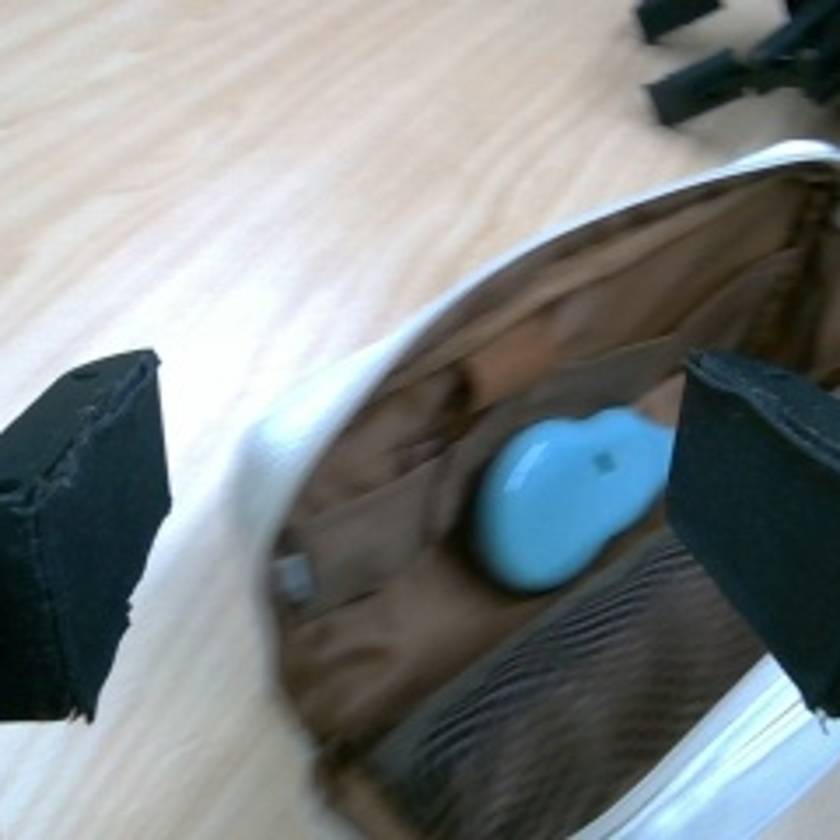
**Question:** Edge to edge, how wide is the teal teardrop-shaped plastic correction tape?
A. 136 mm
B. 296 mm
C. 63 mm
D. 29 mm
**Answer:** C

**Question:** If you measured from the camera, would the pouch or the teal teardrop-shaped plastic correction tape be closer?
A. the teal teardrop-shaped plastic correction tape
B. the pouch
**Answer:** B

**Question:** How far does the teal teardrop-shaped plastic correction tape at (575,477) sit from the pouch at (586,708)?
A. 74 mm
B. 105 mm
**Answer:** A

